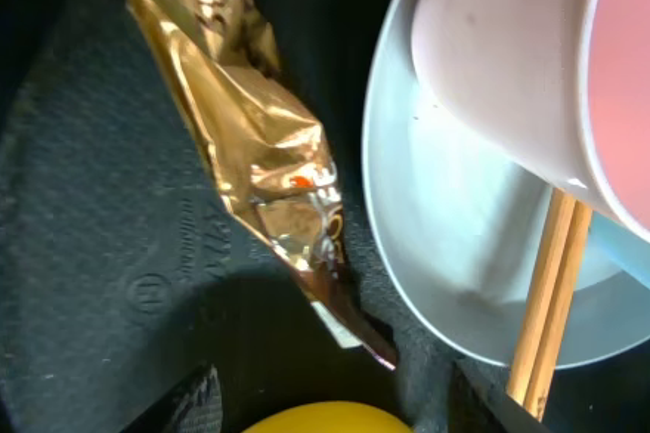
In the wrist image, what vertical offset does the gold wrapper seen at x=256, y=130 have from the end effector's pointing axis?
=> up by 0.039 m
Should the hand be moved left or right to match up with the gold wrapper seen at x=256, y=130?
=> left
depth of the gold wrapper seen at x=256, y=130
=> roughly 0.120 m
